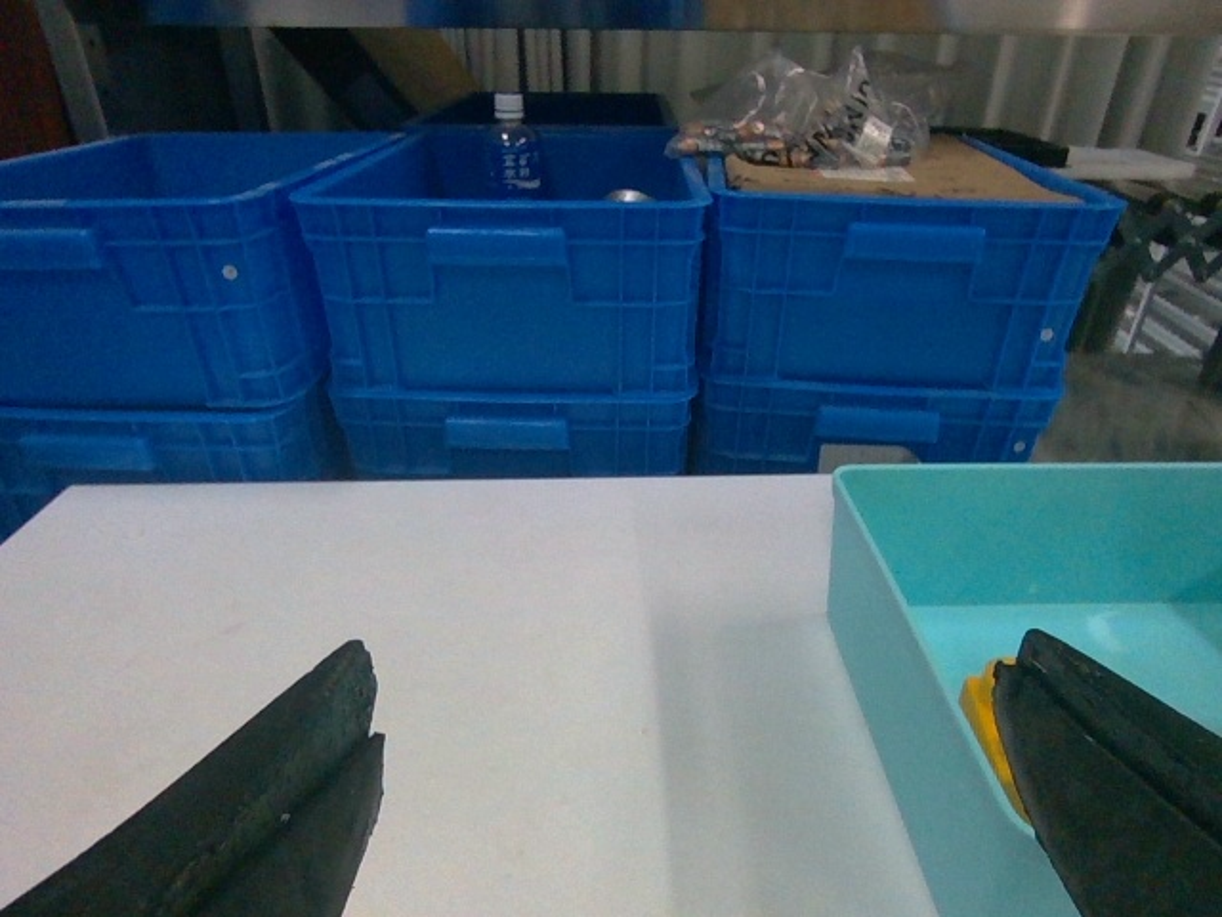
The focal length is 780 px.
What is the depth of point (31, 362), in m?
0.596
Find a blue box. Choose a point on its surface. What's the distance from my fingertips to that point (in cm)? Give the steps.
Where the fingertips would meet: pixel (697, 652), depth ≈ 10.0 cm
Blue box: pixel (455, 291), depth ≈ 59.9 cm
Forward = object depth − fingertip depth = 59.9 − 10.0 = 49.9 cm
Right of the fingertips ≈ -14.4 cm
Down from the fingertips ≈ -16.7 cm
Straight-line distance = √(forward² + right² + down²) = √(49.9² + (-14.4)² + (-16.7)²) = 54.6 cm
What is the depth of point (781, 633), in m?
0.469
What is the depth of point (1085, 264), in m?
0.620
